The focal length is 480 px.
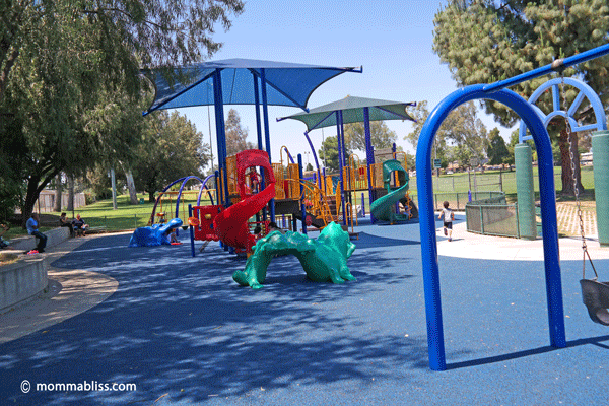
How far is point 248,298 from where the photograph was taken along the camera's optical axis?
8508 millimetres

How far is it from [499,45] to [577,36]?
4.00 meters

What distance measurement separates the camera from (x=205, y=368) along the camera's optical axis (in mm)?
5062

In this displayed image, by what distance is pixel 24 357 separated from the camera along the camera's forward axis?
5844mm

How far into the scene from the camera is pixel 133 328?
273 inches

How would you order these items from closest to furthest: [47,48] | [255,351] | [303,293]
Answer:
1. [255,351]
2. [303,293]
3. [47,48]

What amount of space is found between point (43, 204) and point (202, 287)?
6507 centimetres

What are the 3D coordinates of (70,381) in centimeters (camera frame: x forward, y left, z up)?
(498, 244, -186)

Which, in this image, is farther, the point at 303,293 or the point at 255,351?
the point at 303,293

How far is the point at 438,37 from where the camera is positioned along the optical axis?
126 feet

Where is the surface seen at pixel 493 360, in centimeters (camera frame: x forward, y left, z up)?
(477, -189, -158)

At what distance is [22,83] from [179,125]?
63.0m

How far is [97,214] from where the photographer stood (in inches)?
1816

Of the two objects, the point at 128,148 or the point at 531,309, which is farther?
the point at 128,148

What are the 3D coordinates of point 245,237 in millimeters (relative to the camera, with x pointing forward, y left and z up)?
(13203, 1643, -941)

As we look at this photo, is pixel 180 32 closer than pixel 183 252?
Yes

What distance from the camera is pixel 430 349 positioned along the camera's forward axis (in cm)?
467

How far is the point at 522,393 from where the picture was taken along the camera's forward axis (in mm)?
4027

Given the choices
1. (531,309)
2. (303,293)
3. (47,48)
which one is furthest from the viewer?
(47,48)

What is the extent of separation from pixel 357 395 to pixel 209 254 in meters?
12.1

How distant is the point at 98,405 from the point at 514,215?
12438mm

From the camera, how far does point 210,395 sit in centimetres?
439

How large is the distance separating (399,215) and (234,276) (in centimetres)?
1509
